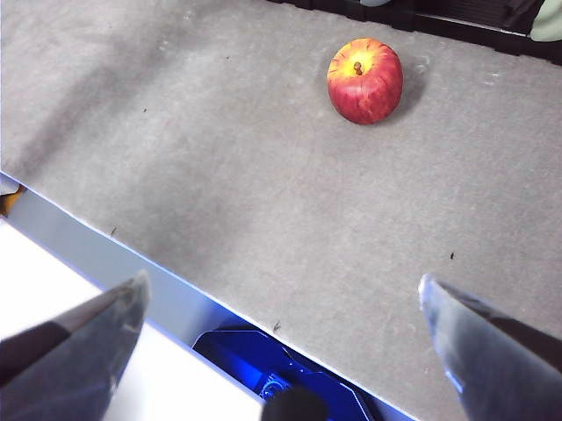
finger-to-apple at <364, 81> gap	26.3 centimeters
